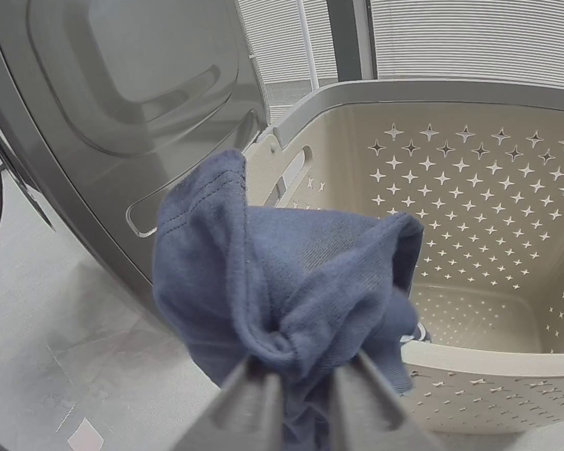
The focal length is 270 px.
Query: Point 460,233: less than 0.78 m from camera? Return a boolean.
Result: True
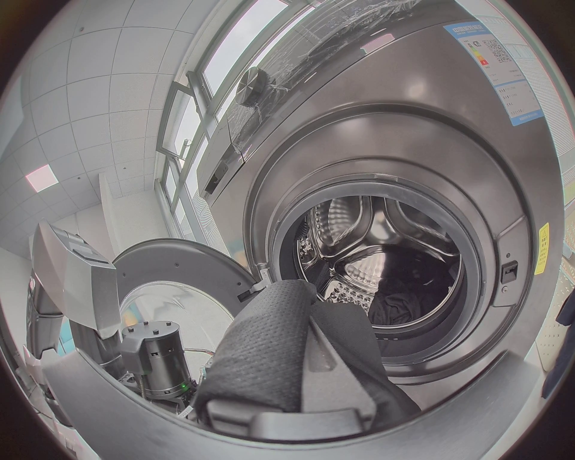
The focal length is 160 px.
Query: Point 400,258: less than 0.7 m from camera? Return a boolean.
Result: True
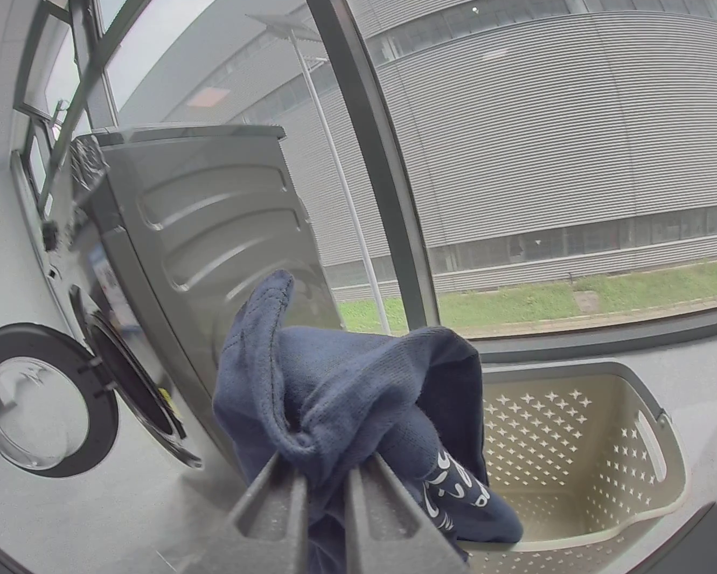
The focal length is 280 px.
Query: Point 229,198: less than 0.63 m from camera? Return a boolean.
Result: True
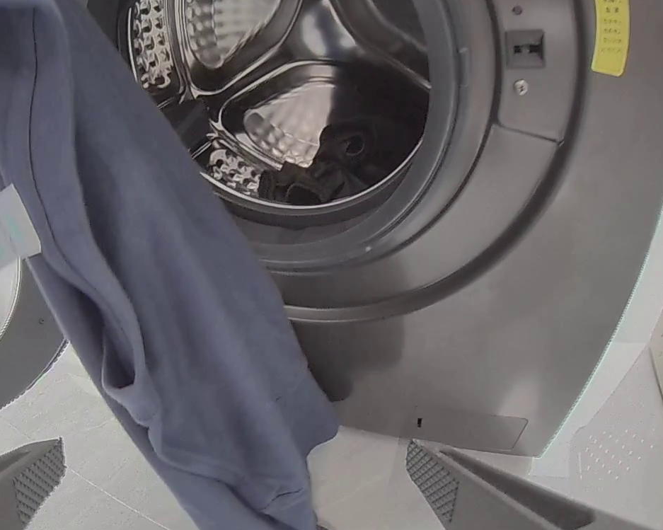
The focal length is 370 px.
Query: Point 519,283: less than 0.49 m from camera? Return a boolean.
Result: True
